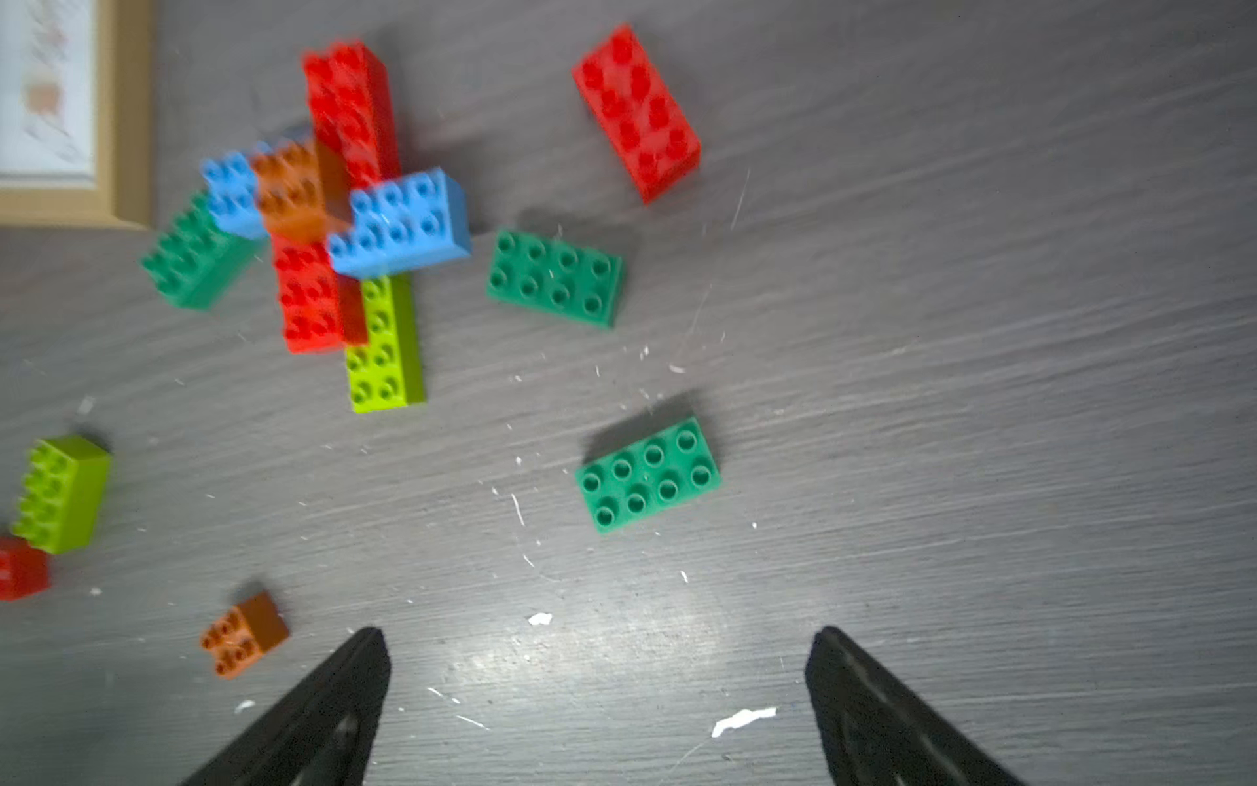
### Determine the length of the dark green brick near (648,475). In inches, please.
Looks like 2.5 inches.

